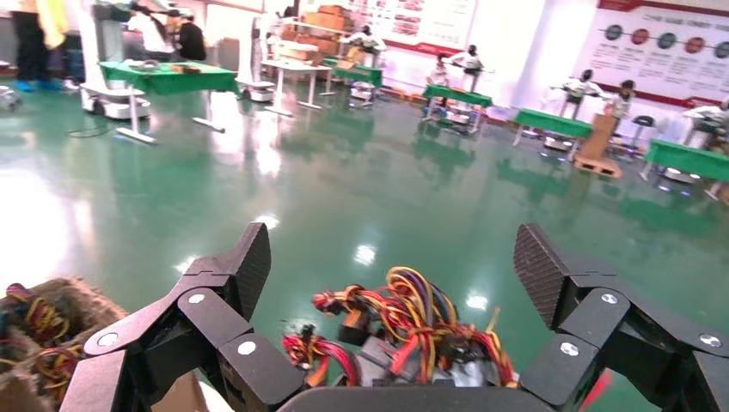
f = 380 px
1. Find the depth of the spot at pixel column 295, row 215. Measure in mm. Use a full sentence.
The z-distance from the camera to the spot at pixel column 295, row 215 is 2121 millimeters.
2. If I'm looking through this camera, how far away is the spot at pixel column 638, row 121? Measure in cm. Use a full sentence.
From where the picture was taken, the spot at pixel column 638, row 121 is about 429.3 centimeters away.
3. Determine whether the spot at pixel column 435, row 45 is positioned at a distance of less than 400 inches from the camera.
yes
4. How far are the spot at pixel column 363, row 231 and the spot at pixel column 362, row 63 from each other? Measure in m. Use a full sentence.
The spot at pixel column 362, row 63 lies at a distance from the spot at pixel column 363, row 231 of about 3.515 meters.
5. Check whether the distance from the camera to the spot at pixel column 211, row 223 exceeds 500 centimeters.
no
